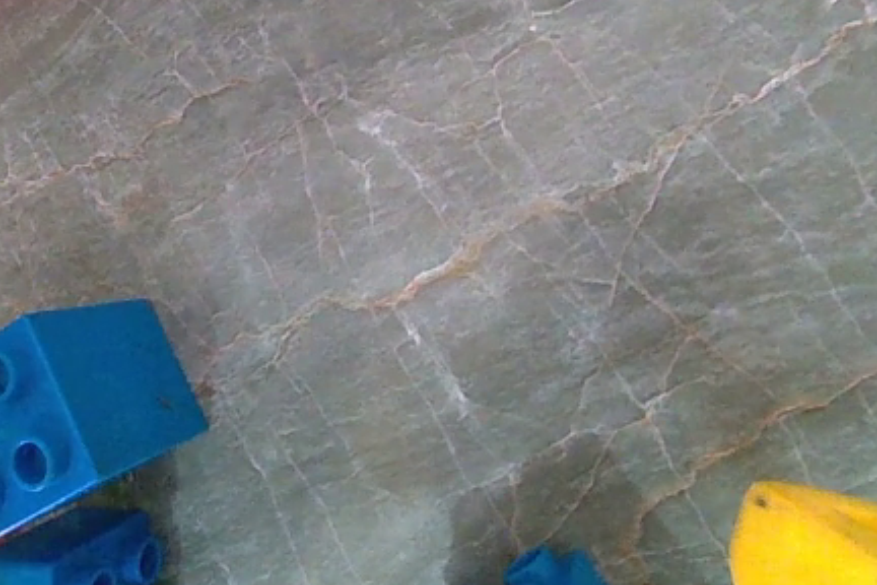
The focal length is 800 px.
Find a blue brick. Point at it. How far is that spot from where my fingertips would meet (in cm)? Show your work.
Where the fingertips would meet: pixel (336, 521), depth ≈ 9.3 cm
Blue brick: pixel (74, 393), depth ≈ 13.8 cm
Ahead = object depth − fingertip depth = 13.8 − 9.3 = 4.5 cm
Right of the fingertips ≈ -4.6 cm
Down from the fingertips ≈ -0.5 cm
Distance = √(ahead² + right² + down²) = √(4.5² + (-4.6)² + (-0.5)²) = 6.5 cm
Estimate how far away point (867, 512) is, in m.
0.081
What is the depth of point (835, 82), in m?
0.129
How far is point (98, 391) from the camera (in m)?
0.144
